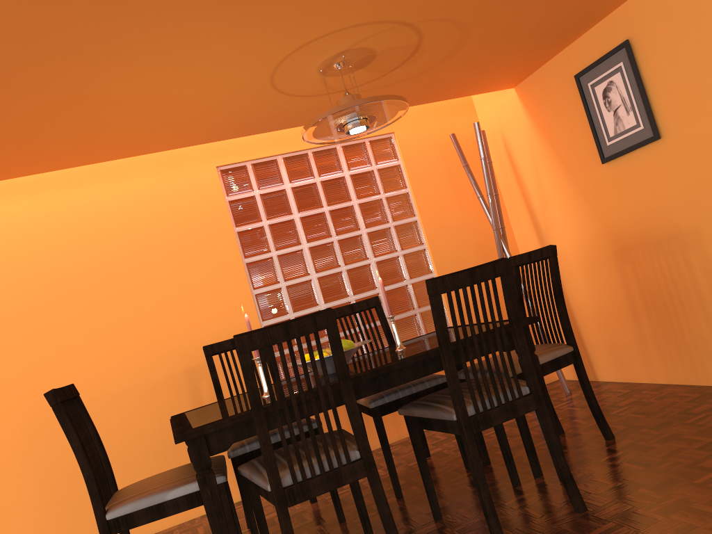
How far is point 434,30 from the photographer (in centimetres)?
237

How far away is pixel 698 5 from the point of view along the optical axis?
236cm

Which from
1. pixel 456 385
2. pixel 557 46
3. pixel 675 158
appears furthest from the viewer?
pixel 557 46

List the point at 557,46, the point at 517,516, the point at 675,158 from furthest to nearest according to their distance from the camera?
the point at 557,46, the point at 675,158, the point at 517,516

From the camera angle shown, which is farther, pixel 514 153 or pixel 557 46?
pixel 514 153

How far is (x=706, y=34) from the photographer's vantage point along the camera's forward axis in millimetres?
2356

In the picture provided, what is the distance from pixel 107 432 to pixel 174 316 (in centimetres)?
63

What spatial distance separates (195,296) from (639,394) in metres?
2.25

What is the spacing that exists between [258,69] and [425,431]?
2163 mm

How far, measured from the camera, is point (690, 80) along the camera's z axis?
247cm

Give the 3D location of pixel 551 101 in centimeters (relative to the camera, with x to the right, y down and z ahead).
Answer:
(103, -87, 323)

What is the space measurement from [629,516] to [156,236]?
2468mm

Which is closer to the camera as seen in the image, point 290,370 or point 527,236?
point 290,370

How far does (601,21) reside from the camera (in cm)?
280

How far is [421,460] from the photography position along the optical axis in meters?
2.13

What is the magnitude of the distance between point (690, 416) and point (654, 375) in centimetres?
64

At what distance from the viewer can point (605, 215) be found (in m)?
3.08

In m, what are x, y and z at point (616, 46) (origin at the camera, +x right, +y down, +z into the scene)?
(1.17, -0.99, 2.76)

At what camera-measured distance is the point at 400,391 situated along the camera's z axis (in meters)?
2.51

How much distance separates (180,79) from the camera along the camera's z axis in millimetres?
2155

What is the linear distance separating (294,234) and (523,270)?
132 centimetres

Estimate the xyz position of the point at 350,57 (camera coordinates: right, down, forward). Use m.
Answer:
(-0.02, -0.81, 2.39)
